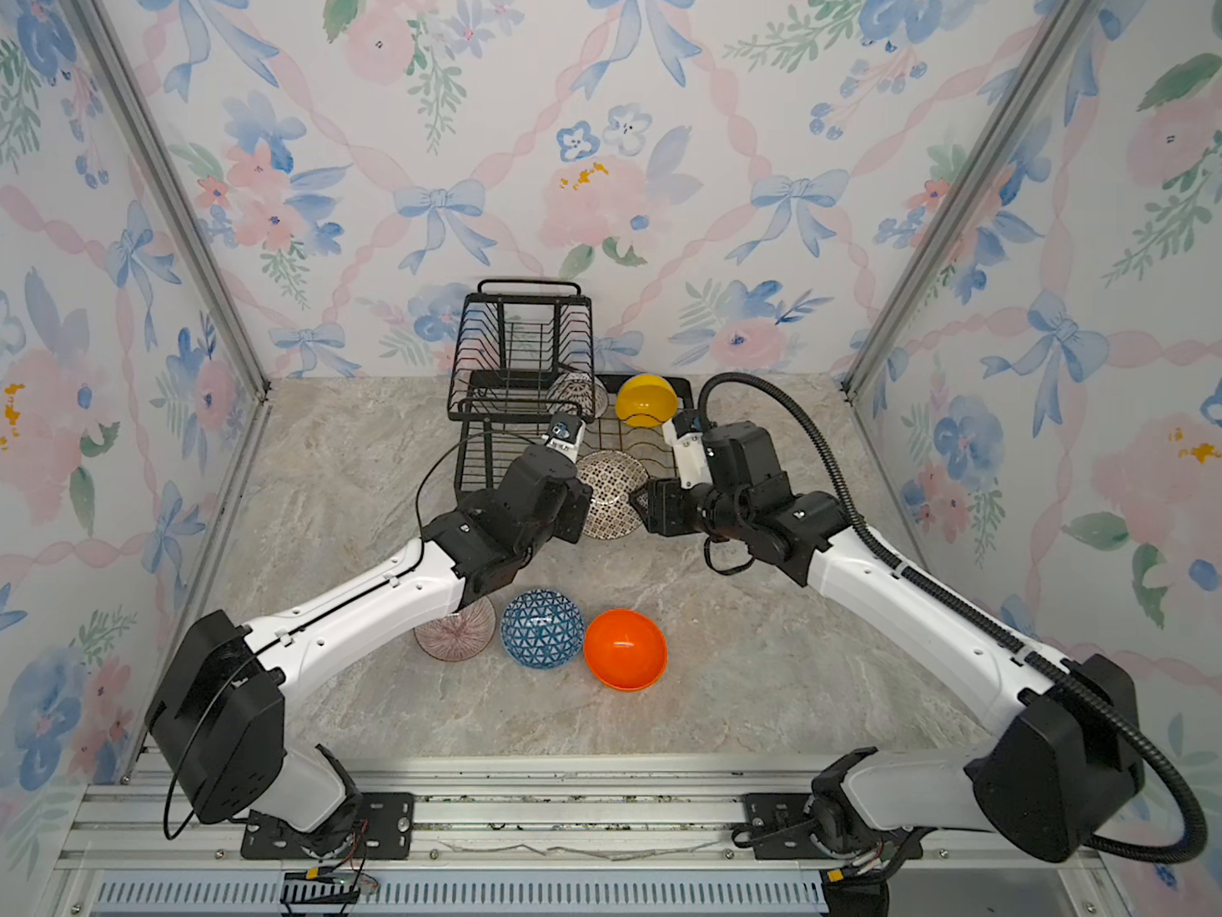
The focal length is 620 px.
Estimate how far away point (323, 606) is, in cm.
48.5
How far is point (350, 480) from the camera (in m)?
1.086
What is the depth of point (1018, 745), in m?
0.414
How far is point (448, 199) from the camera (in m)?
0.979
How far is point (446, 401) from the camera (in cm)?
86.9
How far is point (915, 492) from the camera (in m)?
1.093
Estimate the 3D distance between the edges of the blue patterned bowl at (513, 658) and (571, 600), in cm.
11.5
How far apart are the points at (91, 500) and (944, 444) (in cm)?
125.2
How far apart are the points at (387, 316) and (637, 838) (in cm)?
90.0
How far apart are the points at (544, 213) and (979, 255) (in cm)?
66.8
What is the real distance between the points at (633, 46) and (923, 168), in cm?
48.4
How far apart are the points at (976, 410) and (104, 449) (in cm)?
124.0
